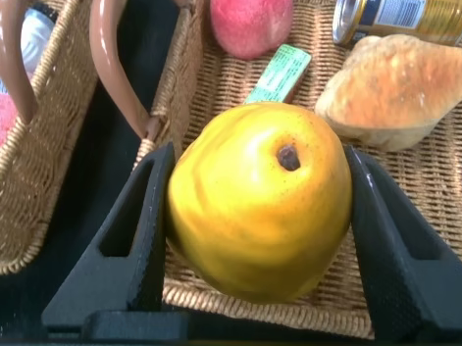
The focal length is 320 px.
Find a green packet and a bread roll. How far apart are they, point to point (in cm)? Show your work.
Green packet: pixel (280, 74), depth ≈ 26.2 cm
Bread roll: pixel (402, 85), depth ≈ 21.7 cm
Difference in the image plane ≈ 8.0 cm
Depth difference = 26.2 − 21.7 = 4.5 cm
Total distance = √(difference in the image plane² + depth difference²) = √(8.0² + 4.5²) = 9.2 cm
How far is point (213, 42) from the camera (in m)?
0.296
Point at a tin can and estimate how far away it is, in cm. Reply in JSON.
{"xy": [406, 13], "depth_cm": 24.3}
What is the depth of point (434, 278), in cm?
8.0
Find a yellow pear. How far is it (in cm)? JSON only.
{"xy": [260, 198], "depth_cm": 9.1}
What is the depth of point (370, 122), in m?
0.206
